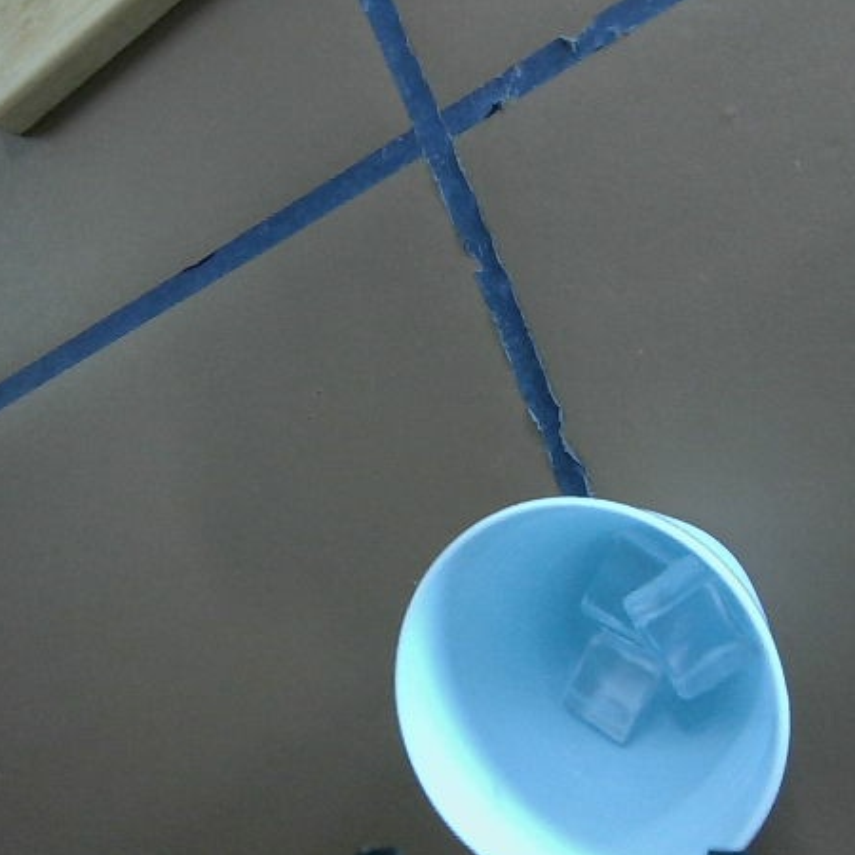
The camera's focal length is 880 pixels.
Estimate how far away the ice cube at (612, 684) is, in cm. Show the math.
True size ≈ 2.4 cm
Opposite edges: (592, 725), (632, 645)
Size in pixels = sqrt((632 - 592)^2 + (725 - 645)^2) = 89 px
Depth = focal length * true size / size in pixels = 880 * 2.4 / 89 = 23.7 cm
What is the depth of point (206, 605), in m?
0.303
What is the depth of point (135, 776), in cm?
31.3
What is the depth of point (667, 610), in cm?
23.5
